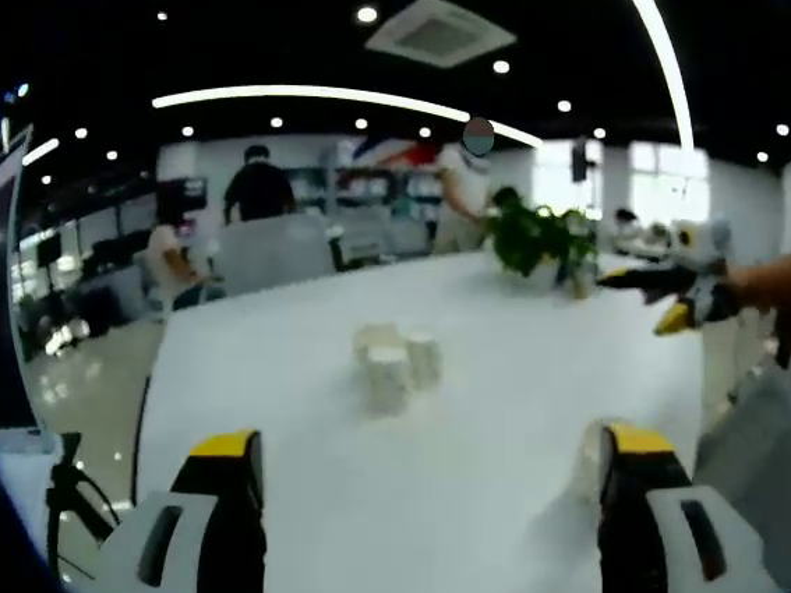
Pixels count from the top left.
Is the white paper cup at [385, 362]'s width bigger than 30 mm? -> yes
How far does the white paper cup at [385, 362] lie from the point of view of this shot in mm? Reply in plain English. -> Roughly 361 mm from the viewpoint.
